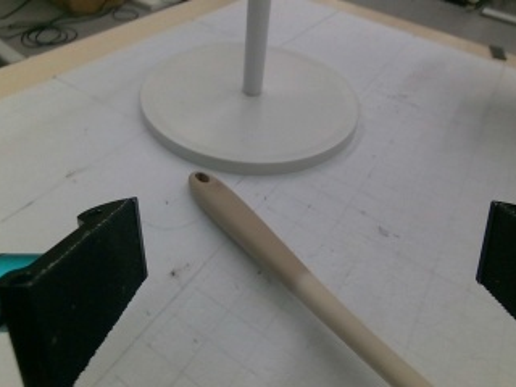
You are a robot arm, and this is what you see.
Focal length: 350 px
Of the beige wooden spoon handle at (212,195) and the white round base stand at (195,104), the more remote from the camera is the white round base stand.
